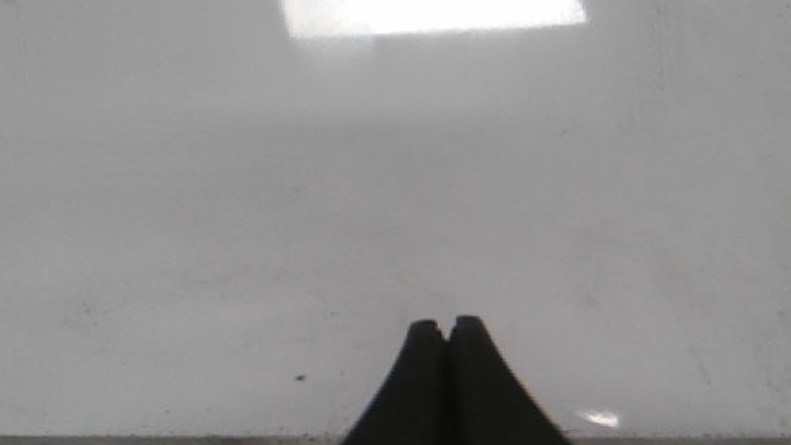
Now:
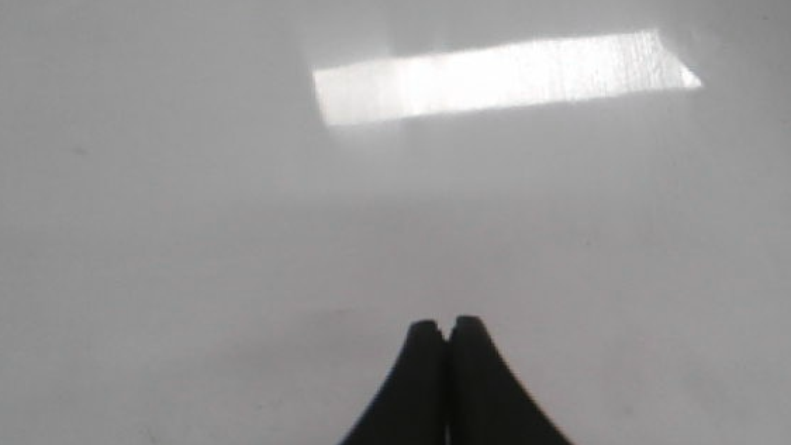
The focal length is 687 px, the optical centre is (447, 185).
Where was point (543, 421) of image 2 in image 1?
on the gripper
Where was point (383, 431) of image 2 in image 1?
on the gripper
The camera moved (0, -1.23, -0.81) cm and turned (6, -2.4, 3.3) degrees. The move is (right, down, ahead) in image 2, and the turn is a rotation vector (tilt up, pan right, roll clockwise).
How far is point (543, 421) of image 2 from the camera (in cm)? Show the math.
Match in image 1: it moves with the camera, so can't triangulate
Estimated depth ~ 8.2 cm
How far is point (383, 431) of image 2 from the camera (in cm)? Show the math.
Match in image 1: it moves with the camera, so can't triangulate
Estimated depth ~ 8.0 cm
